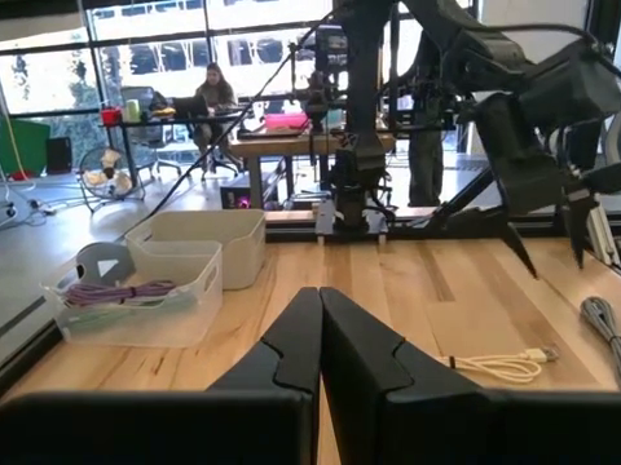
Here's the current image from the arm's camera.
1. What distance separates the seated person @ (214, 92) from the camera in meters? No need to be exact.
3.79
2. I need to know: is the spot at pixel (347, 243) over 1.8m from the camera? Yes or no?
No
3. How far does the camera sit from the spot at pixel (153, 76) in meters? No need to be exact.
4.28
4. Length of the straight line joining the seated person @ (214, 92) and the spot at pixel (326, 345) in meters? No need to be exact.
4.03
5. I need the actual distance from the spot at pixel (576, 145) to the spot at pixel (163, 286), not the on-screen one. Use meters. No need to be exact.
0.65
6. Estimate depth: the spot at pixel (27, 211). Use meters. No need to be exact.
3.74
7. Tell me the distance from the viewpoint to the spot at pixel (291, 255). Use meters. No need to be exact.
0.71
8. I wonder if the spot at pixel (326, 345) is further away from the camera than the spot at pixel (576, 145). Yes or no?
No
